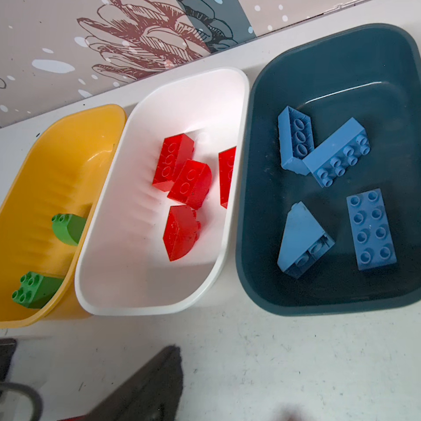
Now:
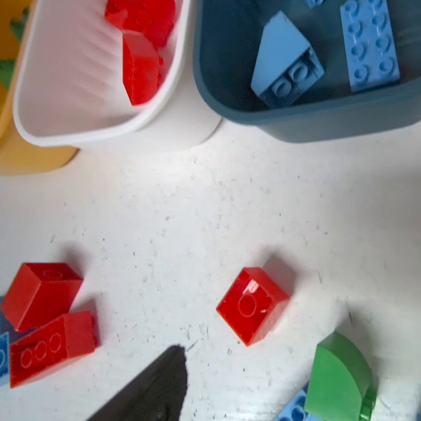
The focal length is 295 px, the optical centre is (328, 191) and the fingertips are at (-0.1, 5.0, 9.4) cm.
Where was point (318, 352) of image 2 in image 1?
out of view
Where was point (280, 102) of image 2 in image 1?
[300, 269]
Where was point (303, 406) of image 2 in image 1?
out of view
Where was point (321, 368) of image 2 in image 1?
out of view
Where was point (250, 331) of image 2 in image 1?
out of view
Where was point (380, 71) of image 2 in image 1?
[381, 257]
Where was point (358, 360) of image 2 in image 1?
out of view
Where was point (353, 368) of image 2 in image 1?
out of view
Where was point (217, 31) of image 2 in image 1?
[253, 223]
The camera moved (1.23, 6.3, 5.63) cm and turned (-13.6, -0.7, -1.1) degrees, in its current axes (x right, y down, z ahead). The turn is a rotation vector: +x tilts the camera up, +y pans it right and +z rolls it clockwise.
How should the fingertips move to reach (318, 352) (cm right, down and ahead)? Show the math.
Match in image 1: out of view, so can't triangulate
Depth by eye ~ 15.5 cm
Right of the camera ~ -0.5 cm
Down from the camera ~ 7.9 cm
Offset = (right, down, depth) - fingertips = (-0.5, 7.9, 15.5) - (-0.1, 5.0, 9.4) = (-0.4, 2.9, 6.1) cm
Is that point where the fingertips would close? no
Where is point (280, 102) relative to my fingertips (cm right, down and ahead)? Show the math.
Match in image 1: (300, 269)
Lens distortion: small, but non-square pixels can throw off triangulation
Depth by eye ~ 21.9 cm
Right of the camera ~ -3.5 cm
Down from the camera ~ -6.2 cm
Offset = (right, down, depth) - fingertips = (-3.5, -6.2, 21.9) - (-0.1, 5.0, 9.4) = (-3.4, -11.2, 12.5) cm
Is that point where the fingertips would close? no
